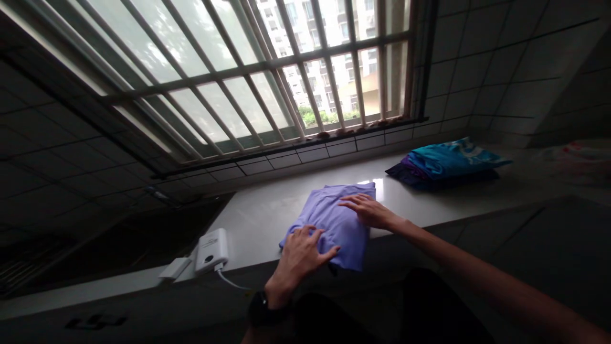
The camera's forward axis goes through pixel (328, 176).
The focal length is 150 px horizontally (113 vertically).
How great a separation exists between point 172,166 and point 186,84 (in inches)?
18.59

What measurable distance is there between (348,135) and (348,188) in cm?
35.7

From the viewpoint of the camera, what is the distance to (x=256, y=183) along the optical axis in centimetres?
74.0

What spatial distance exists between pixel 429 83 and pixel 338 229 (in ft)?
2.63

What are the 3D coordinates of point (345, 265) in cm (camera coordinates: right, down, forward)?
(3.7, 26.3, 33.6)

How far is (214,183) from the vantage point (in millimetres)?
760

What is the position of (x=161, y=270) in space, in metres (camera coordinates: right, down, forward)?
(-0.443, 0.329, 0.398)

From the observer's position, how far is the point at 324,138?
70.9cm

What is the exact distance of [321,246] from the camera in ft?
1.18

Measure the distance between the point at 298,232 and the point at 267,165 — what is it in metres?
0.55

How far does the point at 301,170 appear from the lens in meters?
0.74

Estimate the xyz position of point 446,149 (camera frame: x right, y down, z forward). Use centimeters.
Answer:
(37.4, -11.4, 47.6)

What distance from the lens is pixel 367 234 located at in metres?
0.38

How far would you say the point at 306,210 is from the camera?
19.44 inches

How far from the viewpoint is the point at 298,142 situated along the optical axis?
0.71m

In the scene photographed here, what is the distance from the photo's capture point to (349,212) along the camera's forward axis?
0.45 metres
